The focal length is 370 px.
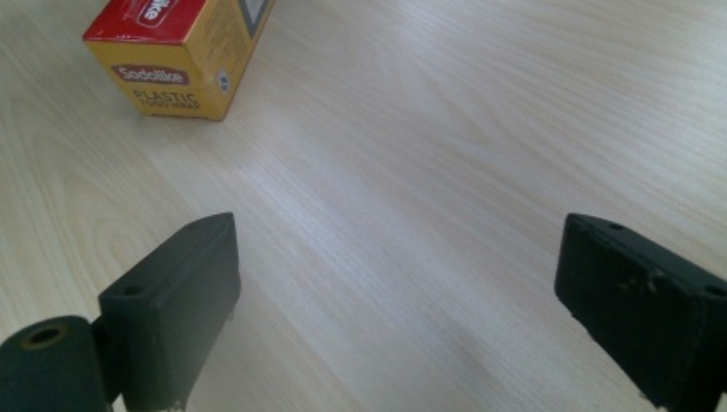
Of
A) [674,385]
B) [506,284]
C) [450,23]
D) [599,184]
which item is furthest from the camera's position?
[450,23]

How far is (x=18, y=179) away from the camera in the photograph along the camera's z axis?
0.653 ft

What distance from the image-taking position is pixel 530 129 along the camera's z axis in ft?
0.66

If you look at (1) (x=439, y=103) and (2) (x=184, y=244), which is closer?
(2) (x=184, y=244)

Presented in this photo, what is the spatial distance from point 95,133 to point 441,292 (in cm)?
21.0

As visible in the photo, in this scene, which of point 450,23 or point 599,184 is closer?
point 599,184

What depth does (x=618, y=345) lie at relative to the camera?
0.252 feet

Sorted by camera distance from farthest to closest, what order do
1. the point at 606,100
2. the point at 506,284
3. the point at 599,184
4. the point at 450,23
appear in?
the point at 450,23 → the point at 606,100 → the point at 599,184 → the point at 506,284

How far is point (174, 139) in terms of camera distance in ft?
0.68

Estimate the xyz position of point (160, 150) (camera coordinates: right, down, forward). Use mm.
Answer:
(-111, -30, 204)

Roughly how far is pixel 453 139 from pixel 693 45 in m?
0.17

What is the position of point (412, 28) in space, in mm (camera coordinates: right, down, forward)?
(33, -117, 246)

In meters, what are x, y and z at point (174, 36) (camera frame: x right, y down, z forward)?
(-0.086, -0.077, 0.169)

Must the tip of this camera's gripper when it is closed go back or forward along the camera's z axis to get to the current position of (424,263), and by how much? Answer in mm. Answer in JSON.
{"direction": "forward", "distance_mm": 54}

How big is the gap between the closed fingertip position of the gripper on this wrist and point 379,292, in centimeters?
5.8

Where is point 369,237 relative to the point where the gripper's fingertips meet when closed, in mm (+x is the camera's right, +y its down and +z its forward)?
(-6, 8, 61)

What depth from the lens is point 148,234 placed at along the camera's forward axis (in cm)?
17.9

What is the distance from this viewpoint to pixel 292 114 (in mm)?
213

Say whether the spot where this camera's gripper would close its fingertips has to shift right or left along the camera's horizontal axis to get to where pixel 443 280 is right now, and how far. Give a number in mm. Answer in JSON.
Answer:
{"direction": "right", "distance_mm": 26}

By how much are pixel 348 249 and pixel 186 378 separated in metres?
0.11

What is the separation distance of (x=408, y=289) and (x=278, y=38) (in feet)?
0.61

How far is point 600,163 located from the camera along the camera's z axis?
18.7cm

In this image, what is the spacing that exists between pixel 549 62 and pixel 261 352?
0.23 metres

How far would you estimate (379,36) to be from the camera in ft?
0.80

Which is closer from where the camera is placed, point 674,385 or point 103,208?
point 674,385

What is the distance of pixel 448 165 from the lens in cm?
19.1

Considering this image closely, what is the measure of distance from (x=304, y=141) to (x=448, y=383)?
0.14m
